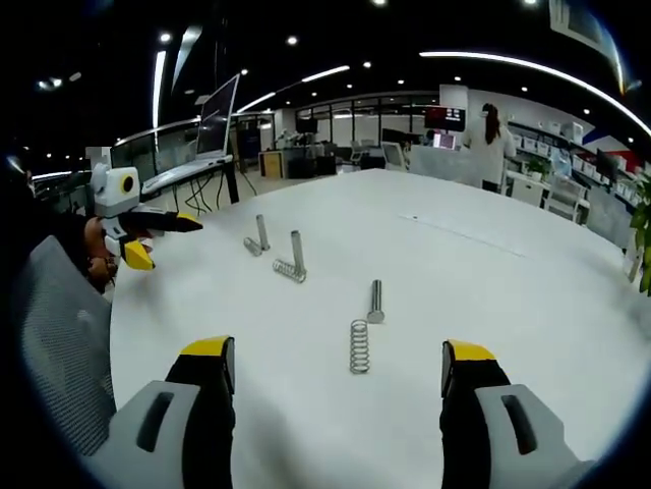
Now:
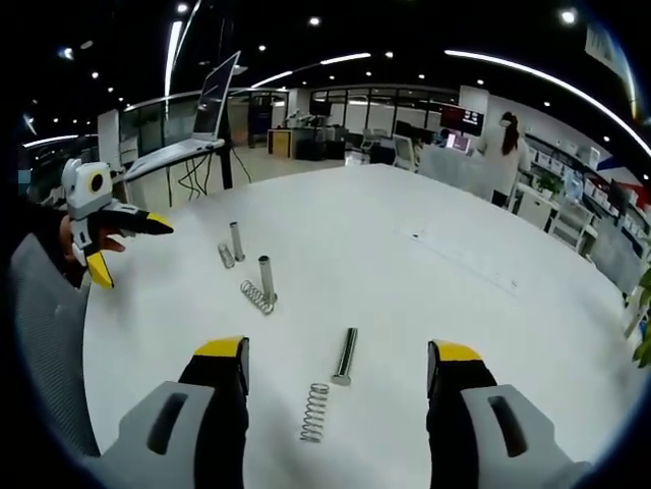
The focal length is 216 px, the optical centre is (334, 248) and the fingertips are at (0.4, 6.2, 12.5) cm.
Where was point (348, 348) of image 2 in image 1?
[377, 294]
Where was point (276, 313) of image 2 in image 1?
[308, 281]
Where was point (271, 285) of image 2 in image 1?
[301, 257]
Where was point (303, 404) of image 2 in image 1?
[347, 343]
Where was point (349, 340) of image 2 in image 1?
[376, 287]
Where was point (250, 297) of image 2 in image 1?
[283, 272]
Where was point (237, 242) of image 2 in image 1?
[263, 233]
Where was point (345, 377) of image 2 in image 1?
[379, 313]
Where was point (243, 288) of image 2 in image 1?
[275, 267]
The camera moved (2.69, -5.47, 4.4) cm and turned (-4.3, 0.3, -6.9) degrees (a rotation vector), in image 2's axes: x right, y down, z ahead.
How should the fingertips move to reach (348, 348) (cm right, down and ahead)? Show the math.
Same point in image 1: (377, 294)
Lens distortion: too large to triangulate
Depth ≈ 18.5 cm
Right of the camera ≈ 1.3 cm
Down from the camera ≈ 9.3 cm
Offset = (right, down, depth) − fingertips = (1.3, 9.3, 18.5) − (0.4, 6.2, 12.5) = (0.9, 3.1, 6.0) cm
Is that point where the fingertips would close? no
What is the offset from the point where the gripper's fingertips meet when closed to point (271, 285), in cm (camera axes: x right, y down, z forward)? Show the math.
Same point in image 1: (301, 257)
Lens distortion: small
With the camera's turn undone = (301, 257) rotated by (4.3, -0.3, 6.9) degrees = (300, 237)
Disparity in y = 237 − 285 = -48 px
Pixels from centre = 237 − 248 = -11 px
Depth = (focal length × move down − pixels from centre × move ahead) / disparity = (216 × (-5.47) − (-11) × 4.4) / (-48) = (-1181.52 − (-48.4)) / (-48) = -1133.12 / (-48) = 23.6 cm
Right of the camera ≈ -7.1 cm
Down from the camera ≈ 4.2 cm
Offset = (right, down, depth) − fingertips = (-7.1, 4.2, 23.6) − (0.4, 6.2, 12.5) = (-7.5, -2.0, 11.1) cm
Is that point where the fingertips would close? no
